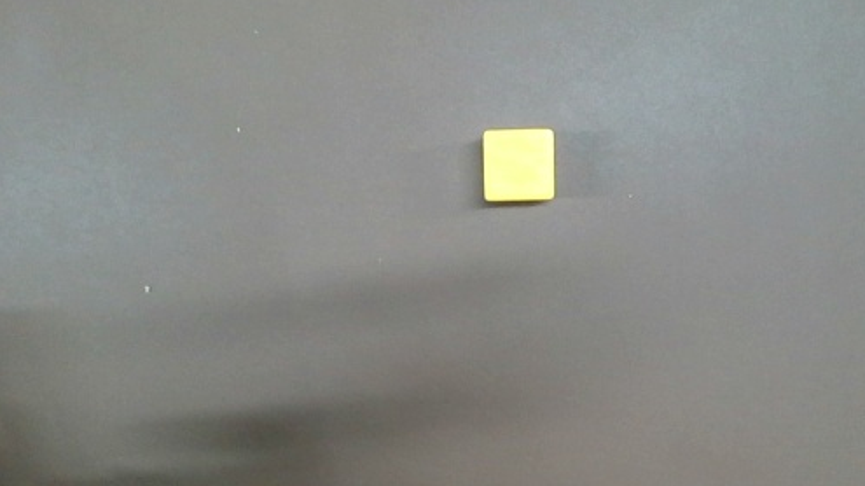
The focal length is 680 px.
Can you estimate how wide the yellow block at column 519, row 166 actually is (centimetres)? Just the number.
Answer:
5.4
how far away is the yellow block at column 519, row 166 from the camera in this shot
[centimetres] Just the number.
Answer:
48.4
